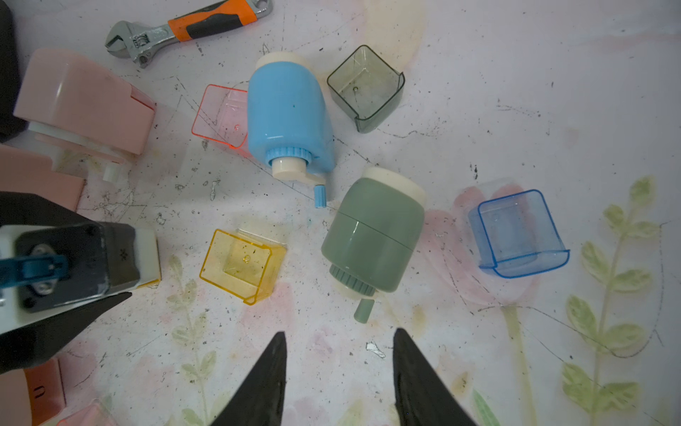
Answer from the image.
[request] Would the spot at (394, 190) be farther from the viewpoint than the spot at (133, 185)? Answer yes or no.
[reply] no
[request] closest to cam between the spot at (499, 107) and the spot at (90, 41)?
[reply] Of the spot at (499, 107) and the spot at (90, 41), the camera is closer to the spot at (499, 107).
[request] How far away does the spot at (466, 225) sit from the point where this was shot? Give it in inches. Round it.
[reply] The camera sees the spot at (466, 225) at a depth of 9 inches.
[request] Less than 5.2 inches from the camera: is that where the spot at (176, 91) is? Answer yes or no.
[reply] no
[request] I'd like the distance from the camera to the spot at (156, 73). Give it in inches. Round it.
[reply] The distance between the lens and the spot at (156, 73) is 11 inches.
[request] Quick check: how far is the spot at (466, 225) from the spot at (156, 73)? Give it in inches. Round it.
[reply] The distance from the spot at (466, 225) to the spot at (156, 73) is 15 inches.
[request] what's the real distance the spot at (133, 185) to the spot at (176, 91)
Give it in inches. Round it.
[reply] Measured in 3D, the distance from the spot at (133, 185) to the spot at (176, 91) is 4 inches.
